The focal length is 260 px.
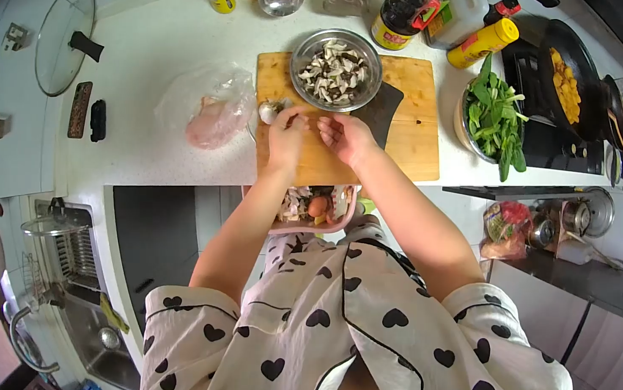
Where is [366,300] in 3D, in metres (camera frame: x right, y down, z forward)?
(0.054, 0.106, 0.242)

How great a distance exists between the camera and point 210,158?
0.54 m

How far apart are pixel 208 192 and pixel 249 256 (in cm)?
104.4

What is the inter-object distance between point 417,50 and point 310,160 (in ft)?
1.27

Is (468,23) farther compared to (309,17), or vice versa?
(309,17)

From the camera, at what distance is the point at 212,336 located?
0.23 m

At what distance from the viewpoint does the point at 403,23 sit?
405 mm

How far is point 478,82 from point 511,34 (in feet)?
0.46

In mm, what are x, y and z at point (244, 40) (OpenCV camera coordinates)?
(-166, -359, 520)

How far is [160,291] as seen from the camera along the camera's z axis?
262 millimetres

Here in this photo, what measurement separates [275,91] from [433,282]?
0.47 m

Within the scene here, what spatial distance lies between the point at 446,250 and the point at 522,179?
0.81 m

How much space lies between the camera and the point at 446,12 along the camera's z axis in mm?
395

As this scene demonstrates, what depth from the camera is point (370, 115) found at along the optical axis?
0.53 metres

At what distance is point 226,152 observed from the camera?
1.771ft

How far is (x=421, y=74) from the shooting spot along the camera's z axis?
0.52 metres

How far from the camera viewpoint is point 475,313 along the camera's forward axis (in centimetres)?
20.0

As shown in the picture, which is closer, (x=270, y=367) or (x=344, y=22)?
(x=270, y=367)

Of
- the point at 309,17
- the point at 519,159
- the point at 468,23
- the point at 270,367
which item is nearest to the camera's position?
the point at 270,367

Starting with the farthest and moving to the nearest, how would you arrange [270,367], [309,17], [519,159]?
1. [309,17]
2. [519,159]
3. [270,367]

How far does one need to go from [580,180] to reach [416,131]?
42.77 inches

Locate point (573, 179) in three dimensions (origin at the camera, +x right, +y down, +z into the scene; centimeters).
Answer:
(119.0, -5.5, 72.3)
